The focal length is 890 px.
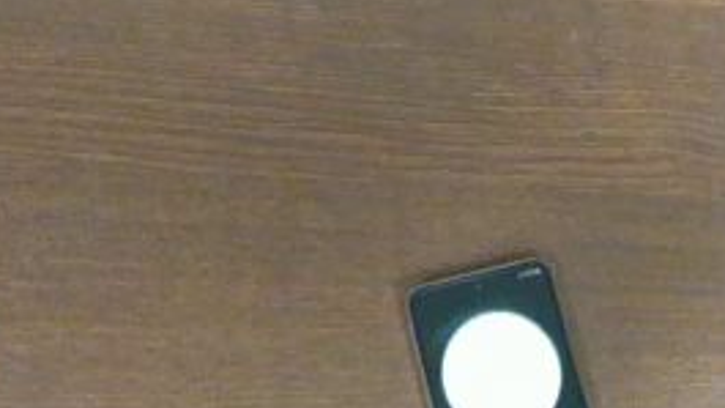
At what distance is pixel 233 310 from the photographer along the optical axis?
41.8 cm

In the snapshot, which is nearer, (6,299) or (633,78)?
(6,299)

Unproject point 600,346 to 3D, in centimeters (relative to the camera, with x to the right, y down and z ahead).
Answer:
(11.5, 6.8, 43.1)

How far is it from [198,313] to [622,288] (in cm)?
20.4

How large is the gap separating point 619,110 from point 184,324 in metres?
0.242

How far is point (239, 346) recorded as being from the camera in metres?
0.415

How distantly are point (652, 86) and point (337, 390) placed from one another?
0.739 ft

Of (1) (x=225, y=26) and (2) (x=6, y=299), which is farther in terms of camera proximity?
(1) (x=225, y=26)

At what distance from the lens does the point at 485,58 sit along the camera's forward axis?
17.93 inches

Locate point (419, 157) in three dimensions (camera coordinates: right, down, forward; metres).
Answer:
(0.029, -0.024, 0.441)

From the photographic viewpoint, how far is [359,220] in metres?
0.432

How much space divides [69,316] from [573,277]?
236 millimetres

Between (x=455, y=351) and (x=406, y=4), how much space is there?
0.583 ft

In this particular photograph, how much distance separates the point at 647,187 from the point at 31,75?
0.310m

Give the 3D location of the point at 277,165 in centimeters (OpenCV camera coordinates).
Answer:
(-4.0, -1.9, 43.3)

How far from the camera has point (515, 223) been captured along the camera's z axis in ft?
1.441

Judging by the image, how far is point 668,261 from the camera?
1.453 feet

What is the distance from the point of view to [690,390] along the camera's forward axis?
431mm

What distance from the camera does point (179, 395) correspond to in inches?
16.07

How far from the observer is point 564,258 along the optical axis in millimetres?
438
